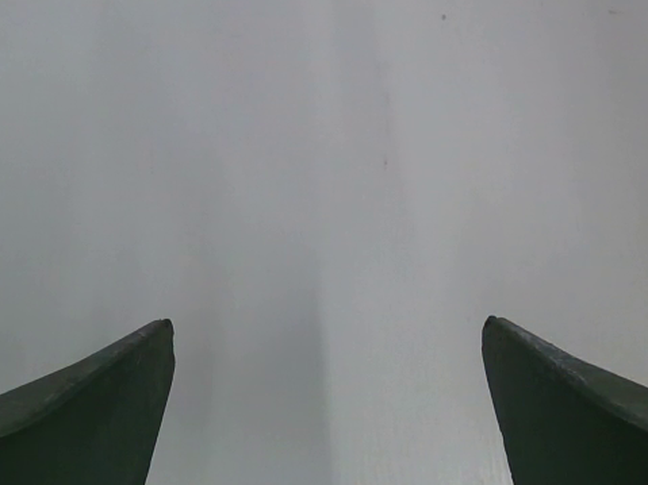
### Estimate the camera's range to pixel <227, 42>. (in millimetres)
286

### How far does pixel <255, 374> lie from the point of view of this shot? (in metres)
0.224

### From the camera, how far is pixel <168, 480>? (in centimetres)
20.7

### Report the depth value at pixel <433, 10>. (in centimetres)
30.3

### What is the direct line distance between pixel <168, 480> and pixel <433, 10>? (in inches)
10.9

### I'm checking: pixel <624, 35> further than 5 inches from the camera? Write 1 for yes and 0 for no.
1

